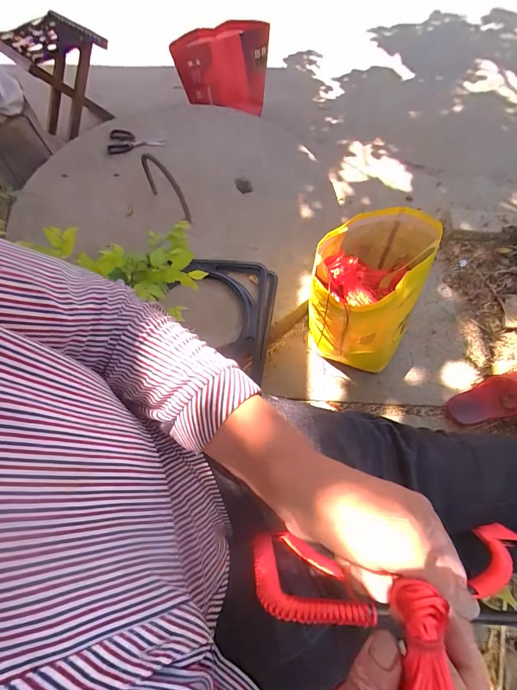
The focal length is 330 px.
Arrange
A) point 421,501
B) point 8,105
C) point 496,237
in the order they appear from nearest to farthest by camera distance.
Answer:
point 421,501, point 496,237, point 8,105

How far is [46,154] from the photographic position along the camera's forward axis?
104.1 cm

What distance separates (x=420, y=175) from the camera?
3.558ft

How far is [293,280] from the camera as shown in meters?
0.793

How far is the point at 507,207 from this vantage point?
0.991m

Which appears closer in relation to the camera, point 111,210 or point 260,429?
point 260,429

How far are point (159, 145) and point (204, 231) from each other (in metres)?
0.370

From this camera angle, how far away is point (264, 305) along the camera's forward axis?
2.521ft

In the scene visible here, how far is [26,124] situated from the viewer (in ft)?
3.344

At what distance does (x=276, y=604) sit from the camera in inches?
10.69

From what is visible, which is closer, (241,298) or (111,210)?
(241,298)

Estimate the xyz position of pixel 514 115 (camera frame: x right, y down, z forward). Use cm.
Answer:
(92.3, -82.7, 119.5)

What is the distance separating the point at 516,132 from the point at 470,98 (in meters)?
0.210

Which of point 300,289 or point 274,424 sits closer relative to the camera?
point 274,424

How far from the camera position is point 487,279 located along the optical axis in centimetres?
84.8

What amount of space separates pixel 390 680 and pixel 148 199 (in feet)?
3.562

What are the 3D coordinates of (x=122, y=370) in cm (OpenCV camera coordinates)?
(-10.9, 2.0, 26.6)

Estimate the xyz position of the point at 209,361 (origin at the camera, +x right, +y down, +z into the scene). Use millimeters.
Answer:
(-38, 13, 259)

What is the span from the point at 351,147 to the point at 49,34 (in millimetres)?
1148

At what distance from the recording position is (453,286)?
2.822 ft

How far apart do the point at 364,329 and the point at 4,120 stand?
1205 mm

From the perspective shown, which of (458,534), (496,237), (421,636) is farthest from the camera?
(496,237)

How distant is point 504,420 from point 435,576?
0.647m
